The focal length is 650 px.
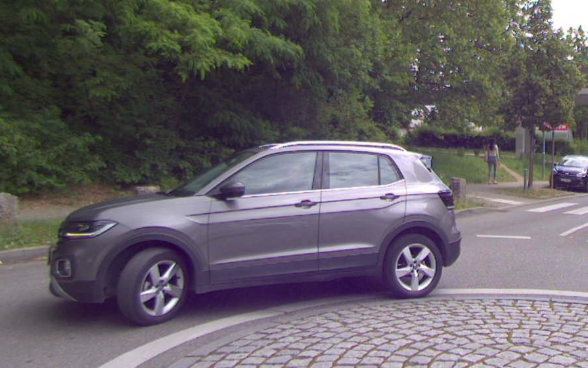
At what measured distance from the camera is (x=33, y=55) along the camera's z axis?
17.9 m

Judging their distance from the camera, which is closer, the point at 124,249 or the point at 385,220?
the point at 124,249

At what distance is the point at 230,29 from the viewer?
45.6 feet

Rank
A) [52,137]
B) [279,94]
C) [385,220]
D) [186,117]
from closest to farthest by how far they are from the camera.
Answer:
[385,220] < [52,137] < [186,117] < [279,94]

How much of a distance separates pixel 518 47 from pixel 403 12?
8339 millimetres

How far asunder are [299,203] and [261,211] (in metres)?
0.38

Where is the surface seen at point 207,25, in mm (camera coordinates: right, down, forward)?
(-1755, -3214, 14159)

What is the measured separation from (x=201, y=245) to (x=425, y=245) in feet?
7.42

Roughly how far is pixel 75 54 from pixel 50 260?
386 inches

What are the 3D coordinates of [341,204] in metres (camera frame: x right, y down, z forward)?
(0.49, 0.20, 6.54)

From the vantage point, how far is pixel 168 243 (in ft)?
20.8

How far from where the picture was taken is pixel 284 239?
6.50m

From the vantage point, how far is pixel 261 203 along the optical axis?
6424 millimetres

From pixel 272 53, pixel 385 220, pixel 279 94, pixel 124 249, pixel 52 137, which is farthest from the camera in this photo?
pixel 279 94

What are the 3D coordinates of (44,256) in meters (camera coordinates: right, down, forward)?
(-3.22, 0.90, 9.62)

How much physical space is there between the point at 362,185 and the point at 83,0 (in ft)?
33.4

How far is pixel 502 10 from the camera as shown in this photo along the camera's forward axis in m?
29.6

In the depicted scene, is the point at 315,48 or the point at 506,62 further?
the point at 506,62

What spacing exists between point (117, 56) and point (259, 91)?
4319 mm

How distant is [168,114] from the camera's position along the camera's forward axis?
17.8 metres

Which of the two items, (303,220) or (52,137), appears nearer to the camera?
(303,220)

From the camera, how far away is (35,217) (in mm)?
10949

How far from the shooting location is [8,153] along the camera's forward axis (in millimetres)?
13922
